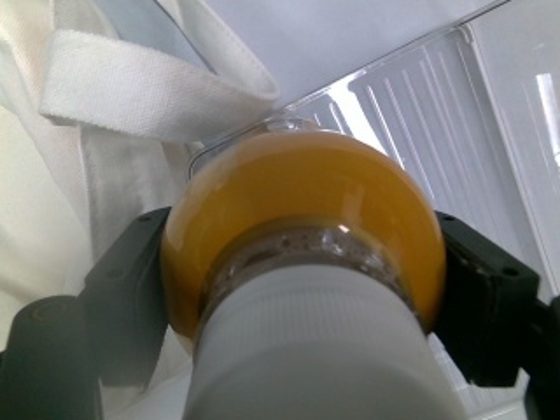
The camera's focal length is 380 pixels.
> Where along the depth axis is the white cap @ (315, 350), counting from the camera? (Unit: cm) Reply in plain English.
Roughly 5.0 cm.
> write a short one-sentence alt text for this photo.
a gripper holds an amber-coloured bottle with a white cap above a clear plastic tray and some off-white fabric.
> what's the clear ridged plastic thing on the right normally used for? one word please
storage
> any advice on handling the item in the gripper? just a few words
grip firmly and keep it upright
